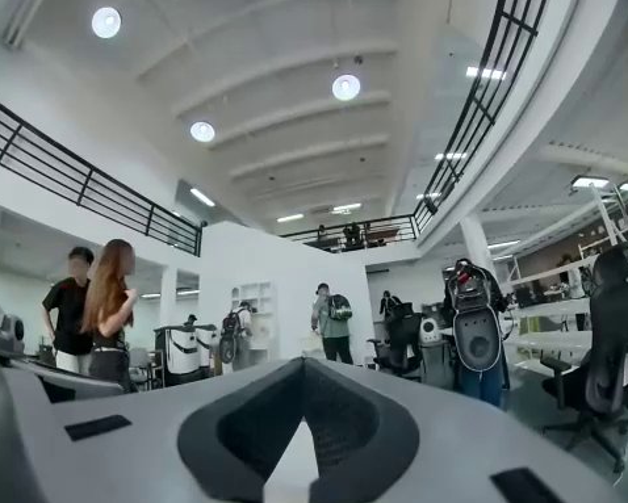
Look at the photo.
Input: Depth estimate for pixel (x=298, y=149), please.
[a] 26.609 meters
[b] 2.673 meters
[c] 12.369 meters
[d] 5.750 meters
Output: d
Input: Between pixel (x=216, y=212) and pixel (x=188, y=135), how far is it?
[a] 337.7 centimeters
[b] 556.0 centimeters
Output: a
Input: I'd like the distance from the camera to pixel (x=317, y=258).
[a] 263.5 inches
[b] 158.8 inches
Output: b
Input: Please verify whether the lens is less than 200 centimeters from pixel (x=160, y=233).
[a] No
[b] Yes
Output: a
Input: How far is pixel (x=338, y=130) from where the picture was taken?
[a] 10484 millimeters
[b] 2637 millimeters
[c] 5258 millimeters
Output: c
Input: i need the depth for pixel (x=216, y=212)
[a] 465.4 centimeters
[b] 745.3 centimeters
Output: b
